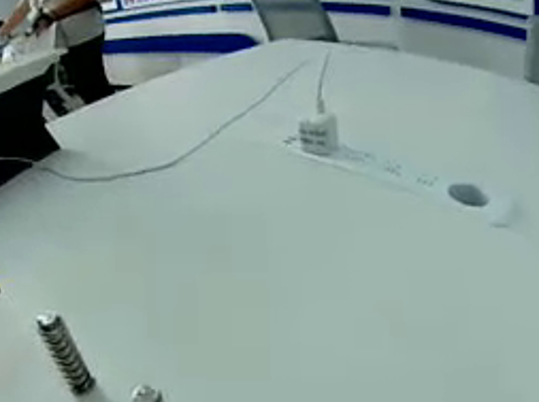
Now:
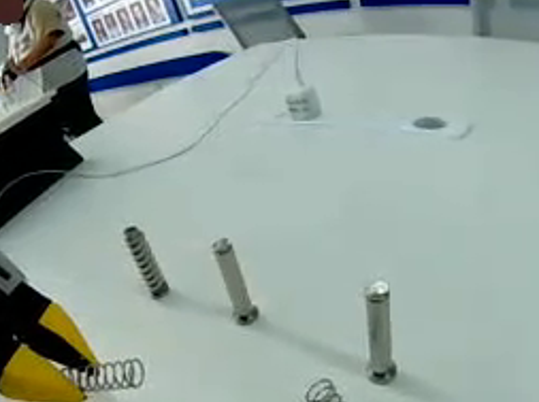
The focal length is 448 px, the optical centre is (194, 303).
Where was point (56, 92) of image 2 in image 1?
[66, 52]
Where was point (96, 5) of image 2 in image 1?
out of view
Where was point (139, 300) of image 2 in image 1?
[59, 389]
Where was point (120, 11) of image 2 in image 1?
out of view
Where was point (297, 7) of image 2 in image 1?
[334, 4]
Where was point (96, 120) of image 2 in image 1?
[105, 86]
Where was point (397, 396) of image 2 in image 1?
out of view
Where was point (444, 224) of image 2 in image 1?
[459, 370]
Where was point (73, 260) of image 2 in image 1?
[6, 296]
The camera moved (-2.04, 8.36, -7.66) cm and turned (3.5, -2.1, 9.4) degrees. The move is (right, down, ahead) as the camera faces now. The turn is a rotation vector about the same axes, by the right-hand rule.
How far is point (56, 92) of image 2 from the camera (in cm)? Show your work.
Same point in image 1: (66, 52)
Lens distortion: too large to triangulate
Depth ≈ 212.2 cm
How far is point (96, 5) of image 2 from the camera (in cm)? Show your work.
Same point in image 1: out of view, so can't triangulate
Depth ≈ 293.3 cm
